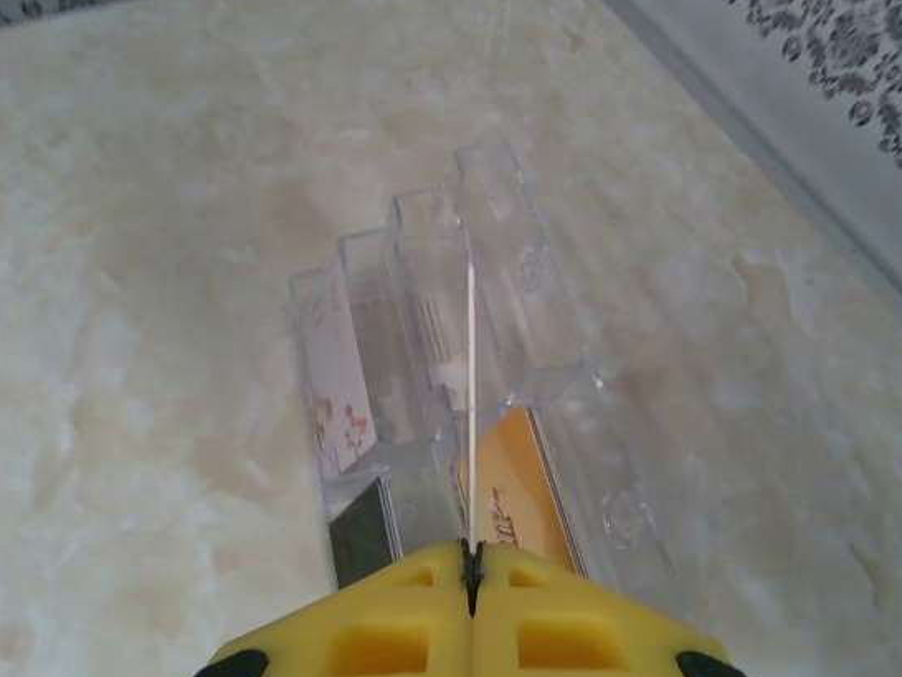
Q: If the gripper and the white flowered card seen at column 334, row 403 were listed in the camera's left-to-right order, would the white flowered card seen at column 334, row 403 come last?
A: no
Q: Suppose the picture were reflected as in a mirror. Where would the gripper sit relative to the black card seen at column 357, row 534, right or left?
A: left
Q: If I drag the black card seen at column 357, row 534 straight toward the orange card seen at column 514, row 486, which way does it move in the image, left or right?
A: right
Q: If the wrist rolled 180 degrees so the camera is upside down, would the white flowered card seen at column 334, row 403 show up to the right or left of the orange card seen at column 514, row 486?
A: right
